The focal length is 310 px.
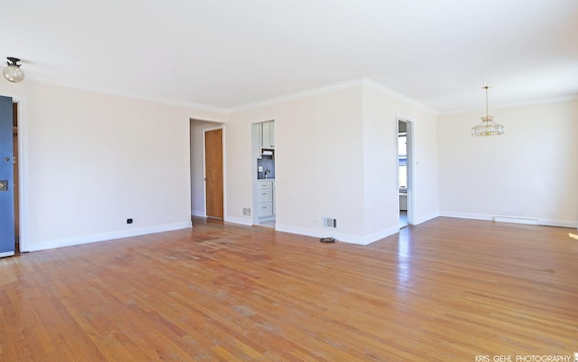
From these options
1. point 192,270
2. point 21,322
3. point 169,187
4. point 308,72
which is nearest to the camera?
point 21,322

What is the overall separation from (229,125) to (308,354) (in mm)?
5924

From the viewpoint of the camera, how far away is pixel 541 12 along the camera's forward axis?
2862 millimetres

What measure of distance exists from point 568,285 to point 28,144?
23.0 ft

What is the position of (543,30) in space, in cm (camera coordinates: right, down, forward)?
(265, -157, 325)

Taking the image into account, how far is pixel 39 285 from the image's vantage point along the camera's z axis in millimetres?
3216

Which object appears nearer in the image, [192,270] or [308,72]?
[192,270]

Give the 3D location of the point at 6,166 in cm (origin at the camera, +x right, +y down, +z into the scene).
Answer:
(-398, -20, 433)

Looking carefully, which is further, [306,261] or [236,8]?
[306,261]

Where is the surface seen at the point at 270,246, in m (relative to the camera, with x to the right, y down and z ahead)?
(-0.30, 1.03, 4.88)

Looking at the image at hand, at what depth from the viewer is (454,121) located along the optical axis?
7651 millimetres

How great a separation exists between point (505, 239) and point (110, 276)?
598 cm

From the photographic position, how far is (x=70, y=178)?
4949 millimetres

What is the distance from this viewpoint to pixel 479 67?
14.3 feet

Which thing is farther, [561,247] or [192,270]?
[561,247]

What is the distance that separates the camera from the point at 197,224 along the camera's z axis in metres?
6.86

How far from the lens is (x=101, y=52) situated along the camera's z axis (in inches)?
145

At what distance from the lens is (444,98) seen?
624cm

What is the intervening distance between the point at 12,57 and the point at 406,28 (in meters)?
4.68

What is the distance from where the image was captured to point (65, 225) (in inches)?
193

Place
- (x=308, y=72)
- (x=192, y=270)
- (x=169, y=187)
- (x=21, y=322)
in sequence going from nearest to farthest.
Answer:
(x=21, y=322) → (x=192, y=270) → (x=308, y=72) → (x=169, y=187)

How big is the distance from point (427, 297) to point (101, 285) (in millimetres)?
3265

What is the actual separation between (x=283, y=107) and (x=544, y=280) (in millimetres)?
4645
